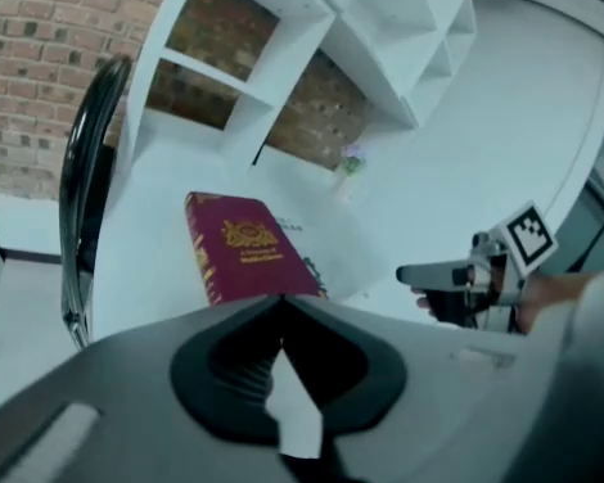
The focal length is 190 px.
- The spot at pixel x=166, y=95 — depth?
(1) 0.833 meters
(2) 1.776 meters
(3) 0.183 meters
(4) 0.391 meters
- (4) 0.391 meters
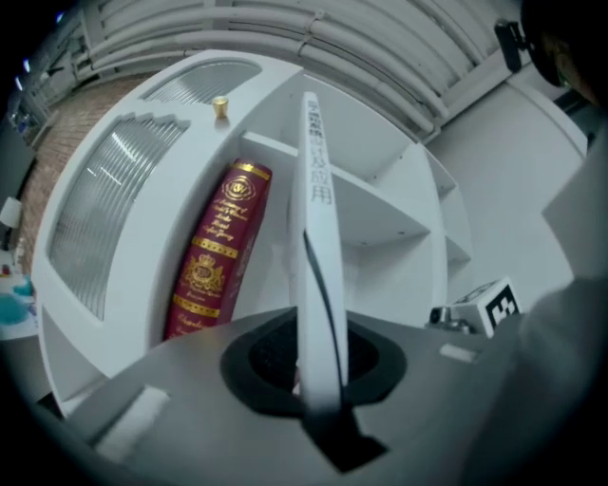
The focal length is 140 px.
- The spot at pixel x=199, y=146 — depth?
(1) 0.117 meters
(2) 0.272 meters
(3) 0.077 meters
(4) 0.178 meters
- (1) 0.117 meters
